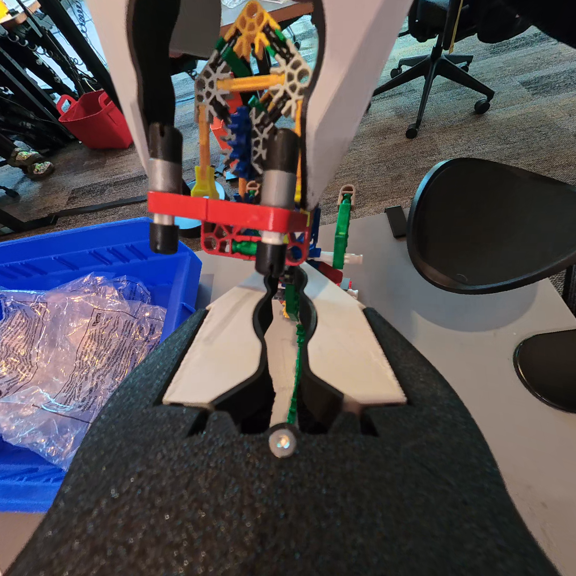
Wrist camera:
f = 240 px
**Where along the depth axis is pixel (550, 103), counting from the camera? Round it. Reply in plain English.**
Pixel (550, 103) sits 126 cm from the camera.

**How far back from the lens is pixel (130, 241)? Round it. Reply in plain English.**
The depth at pixel (130, 241) is 25 cm.

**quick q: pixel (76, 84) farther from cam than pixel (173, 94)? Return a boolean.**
true

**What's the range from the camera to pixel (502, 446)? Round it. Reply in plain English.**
The distance between the lens and pixel (502, 446) is 18 cm.

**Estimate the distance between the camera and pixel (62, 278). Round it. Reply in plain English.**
Seen from the camera, pixel (62, 278) lies at a depth of 30 cm.

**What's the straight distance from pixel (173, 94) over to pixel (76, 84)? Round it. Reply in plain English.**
Pixel (173, 94) and pixel (76, 84) sit about 305 cm from each other.

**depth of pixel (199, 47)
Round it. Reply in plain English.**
In camera coordinates, pixel (199, 47) has a depth of 9 cm.

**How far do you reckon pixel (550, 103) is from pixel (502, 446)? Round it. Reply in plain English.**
Measured point to point, pixel (550, 103) and pixel (502, 446) are 195 cm apart.

